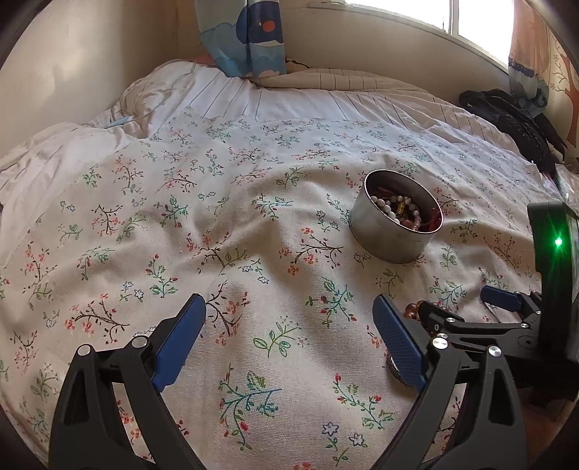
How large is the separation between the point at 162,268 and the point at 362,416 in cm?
22.3

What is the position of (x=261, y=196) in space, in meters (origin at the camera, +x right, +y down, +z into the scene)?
(-0.030, -0.046, 0.258)

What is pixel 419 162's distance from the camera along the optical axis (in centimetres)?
33.9

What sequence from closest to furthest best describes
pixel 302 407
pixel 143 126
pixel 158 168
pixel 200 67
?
1. pixel 302 407
2. pixel 158 168
3. pixel 143 126
4. pixel 200 67

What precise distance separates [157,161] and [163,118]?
190 millimetres

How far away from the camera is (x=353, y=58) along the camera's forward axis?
747 millimetres

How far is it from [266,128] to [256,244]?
316 mm

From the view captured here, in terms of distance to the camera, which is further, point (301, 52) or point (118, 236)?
point (301, 52)

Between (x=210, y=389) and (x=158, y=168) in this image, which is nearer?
(x=210, y=389)

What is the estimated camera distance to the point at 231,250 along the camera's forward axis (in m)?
0.216

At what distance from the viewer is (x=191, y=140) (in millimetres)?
428

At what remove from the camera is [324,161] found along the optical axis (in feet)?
0.965

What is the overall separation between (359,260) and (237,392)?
0.154 metres

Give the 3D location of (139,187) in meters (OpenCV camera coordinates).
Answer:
(-0.219, -0.071, 0.272)

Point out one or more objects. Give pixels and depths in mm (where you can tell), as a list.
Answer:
- flower-printed sheet [253, 224]: 224 mm
- round metal tin [384, 231]: 196 mm
- dark bag [514, 123]

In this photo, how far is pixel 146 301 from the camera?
0.548 ft

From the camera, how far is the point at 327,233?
0.710 feet

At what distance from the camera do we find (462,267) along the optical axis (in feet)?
0.640
